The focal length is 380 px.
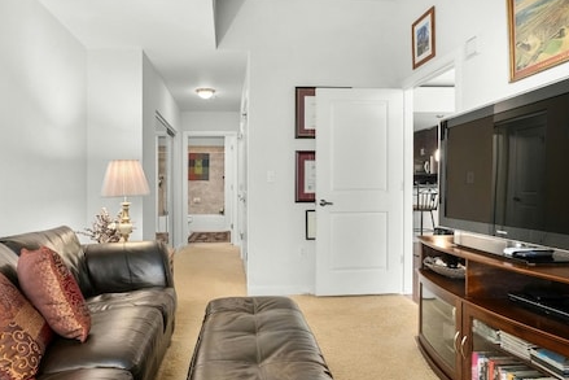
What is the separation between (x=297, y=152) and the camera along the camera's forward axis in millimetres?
3840

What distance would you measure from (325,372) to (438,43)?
9.10 ft

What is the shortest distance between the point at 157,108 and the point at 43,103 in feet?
5.79

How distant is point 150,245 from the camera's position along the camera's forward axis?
245 centimetres

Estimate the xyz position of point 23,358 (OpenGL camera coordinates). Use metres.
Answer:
(-0.86, -0.56, -1.16)

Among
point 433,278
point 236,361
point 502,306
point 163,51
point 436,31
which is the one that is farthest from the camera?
point 163,51

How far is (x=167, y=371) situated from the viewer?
2.06 metres

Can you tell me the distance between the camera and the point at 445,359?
83.4 inches

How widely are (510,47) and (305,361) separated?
7.01 ft

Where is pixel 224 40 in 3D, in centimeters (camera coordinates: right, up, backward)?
(-59, 144, -374)

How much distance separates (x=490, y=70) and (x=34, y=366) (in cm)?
285

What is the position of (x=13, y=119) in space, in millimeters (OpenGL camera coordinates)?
(-1765, 456, -2346)

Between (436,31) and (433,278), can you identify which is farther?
(436,31)

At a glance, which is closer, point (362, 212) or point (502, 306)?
point (502, 306)

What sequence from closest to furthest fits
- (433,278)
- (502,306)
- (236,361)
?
1. (236,361)
2. (502,306)
3. (433,278)

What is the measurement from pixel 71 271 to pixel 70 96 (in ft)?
6.10

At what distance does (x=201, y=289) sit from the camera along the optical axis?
12.7 feet

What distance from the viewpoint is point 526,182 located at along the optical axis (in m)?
1.83

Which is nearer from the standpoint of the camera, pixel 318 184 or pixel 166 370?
pixel 166 370

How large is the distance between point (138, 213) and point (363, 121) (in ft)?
7.72

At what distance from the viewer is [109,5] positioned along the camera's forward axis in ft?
9.26

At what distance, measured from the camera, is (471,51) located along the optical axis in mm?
2750

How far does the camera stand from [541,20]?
2179mm
